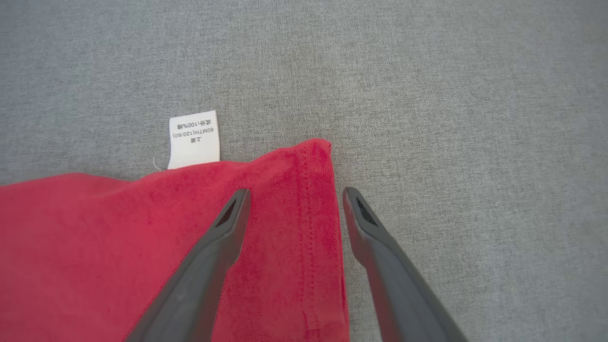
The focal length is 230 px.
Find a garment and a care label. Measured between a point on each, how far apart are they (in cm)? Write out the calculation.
Garment: at (100, 233), depth ≈ 11.4 cm
Care label: at (193, 128), depth ≈ 12.5 cm
Difference across the image ≈ 7.0 cm
Depth difference = 12.5 - 11.4 = 1.1 cm
Total distance = sqrt(difference across the image^2 + depth difference^2) = sqrt(7.0^2 + 1.1^2) = 7.1 cm
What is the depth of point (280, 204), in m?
0.118
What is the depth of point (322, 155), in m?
0.119
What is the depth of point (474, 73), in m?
0.136
